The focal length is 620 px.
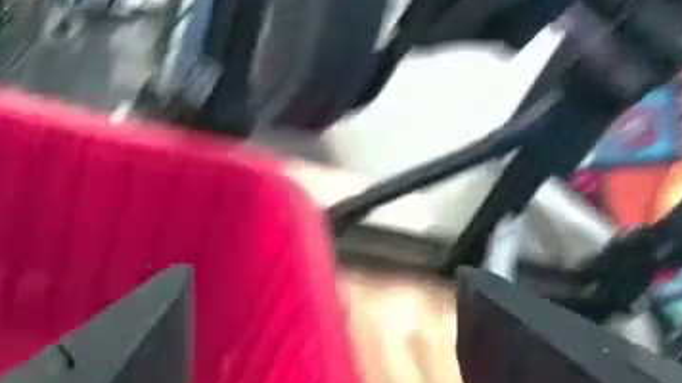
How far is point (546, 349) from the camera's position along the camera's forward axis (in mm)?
79

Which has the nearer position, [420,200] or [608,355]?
[608,355]

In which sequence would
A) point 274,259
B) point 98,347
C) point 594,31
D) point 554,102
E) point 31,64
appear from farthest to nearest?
point 31,64 > point 554,102 > point 274,259 > point 594,31 > point 98,347

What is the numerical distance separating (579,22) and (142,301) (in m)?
0.272

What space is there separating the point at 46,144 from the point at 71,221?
62 millimetres

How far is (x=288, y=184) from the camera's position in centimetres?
43.2

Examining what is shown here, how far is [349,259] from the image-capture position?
2.379 ft

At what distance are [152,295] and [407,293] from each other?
0.655 m

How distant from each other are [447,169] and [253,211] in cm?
31.0

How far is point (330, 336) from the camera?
330mm

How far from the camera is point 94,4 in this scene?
2.549 m

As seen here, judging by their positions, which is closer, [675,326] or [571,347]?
[571,347]

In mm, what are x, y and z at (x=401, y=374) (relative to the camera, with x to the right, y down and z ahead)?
(57, 180, 620)

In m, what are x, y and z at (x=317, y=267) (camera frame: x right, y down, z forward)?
(-0.015, 0.045, 0.371)

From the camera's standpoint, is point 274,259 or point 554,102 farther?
point 554,102

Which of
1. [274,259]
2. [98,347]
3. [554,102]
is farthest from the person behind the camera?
[554,102]

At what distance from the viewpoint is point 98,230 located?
1.378 feet

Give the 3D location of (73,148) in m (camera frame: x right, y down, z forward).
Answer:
(-0.171, -0.027, 0.381)

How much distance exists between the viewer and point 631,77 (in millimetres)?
316

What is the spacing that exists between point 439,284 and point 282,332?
422 mm

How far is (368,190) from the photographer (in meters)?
0.709

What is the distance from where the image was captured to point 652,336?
2468 mm

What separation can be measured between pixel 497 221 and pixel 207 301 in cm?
37.7
